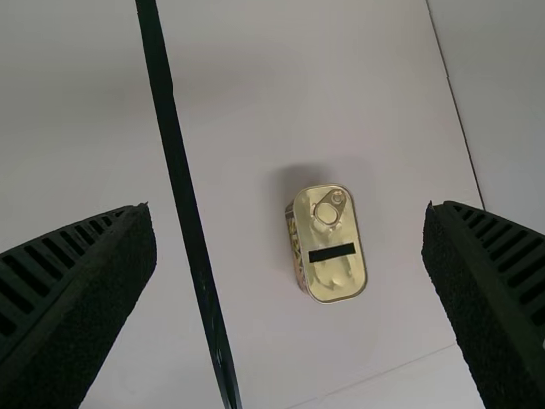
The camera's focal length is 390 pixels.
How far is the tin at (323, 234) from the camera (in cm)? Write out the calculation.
True size ≈ 10.1 cm
Endpoints: (314, 186), (336, 301)
Apparent size = sqrt((336 - 314)^2 + (301 - 186)^2) = 117 px
Distance = focal length * true size / apparent size = 390 * 10.1 / 117 = 33.7 cm
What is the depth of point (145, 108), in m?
0.364
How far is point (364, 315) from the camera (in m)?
0.389
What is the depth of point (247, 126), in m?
0.386
